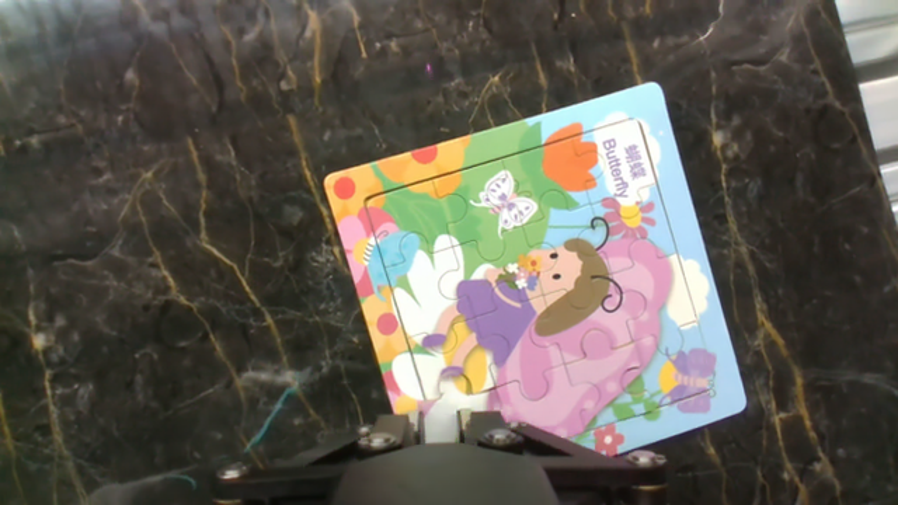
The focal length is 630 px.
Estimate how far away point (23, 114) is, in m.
0.25
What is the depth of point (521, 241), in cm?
26.7
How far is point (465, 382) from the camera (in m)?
0.27
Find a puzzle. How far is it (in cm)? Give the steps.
Position in the image: (519, 229)
Edge pixels: (373, 342), (704, 248)
Size in the image = √((704 - 373)² + (342 - 248)²) = 344 px
Physical size ≈ 14.8 cm
Distance = focal length × physical size / size in the image = 630 × 14.8 / 344 = 27.1 cm
